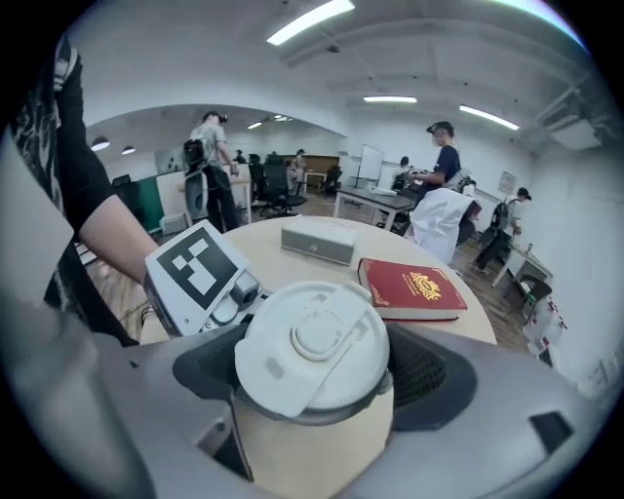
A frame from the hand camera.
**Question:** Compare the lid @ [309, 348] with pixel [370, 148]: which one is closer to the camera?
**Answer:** The lid @ [309, 348].

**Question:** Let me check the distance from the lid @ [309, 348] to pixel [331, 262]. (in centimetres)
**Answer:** 40.0 centimetres.

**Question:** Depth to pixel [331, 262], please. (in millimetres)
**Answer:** 462 millimetres.

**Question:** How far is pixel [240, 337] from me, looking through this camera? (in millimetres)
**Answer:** 71 millimetres.

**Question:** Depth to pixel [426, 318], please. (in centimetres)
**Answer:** 28.6 centimetres.

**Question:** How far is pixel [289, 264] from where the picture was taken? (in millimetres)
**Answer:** 437 millimetres.

